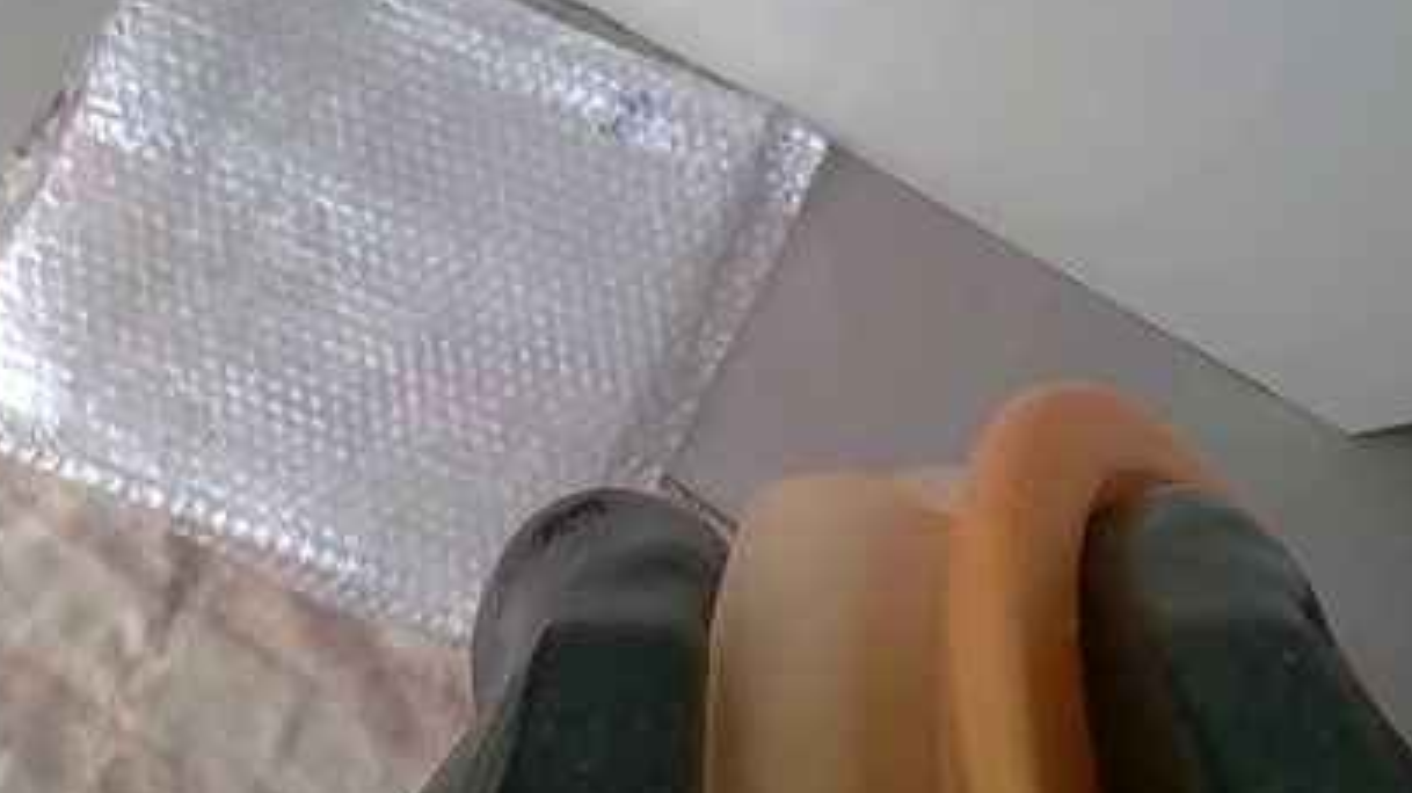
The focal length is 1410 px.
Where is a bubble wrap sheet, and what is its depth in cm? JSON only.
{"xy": [384, 262], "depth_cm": 63.1}
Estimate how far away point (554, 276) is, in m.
0.64
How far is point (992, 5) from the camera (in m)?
0.44
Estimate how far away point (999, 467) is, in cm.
9.3
